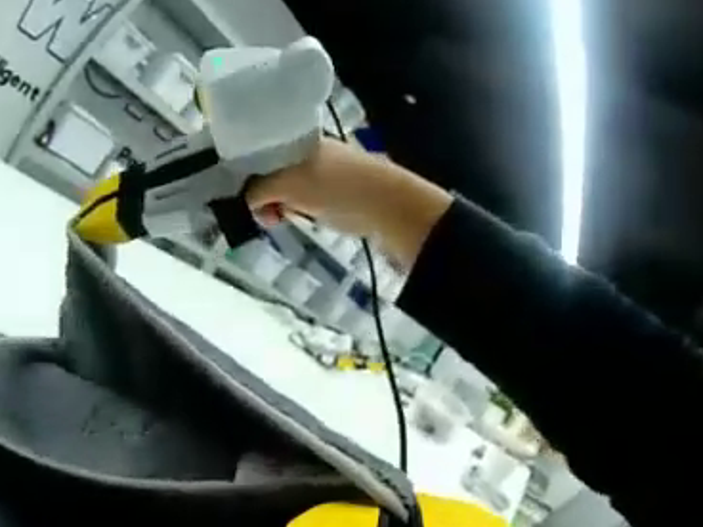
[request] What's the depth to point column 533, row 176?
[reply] Maybe 3.53 m.
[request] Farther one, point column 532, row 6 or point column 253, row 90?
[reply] That would be point column 532, row 6.
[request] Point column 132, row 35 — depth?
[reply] Roughly 1.69 m from the viewpoint.
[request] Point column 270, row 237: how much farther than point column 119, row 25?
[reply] Around 2.17 m, I think.
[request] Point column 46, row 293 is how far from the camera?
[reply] That's 0.38 m.
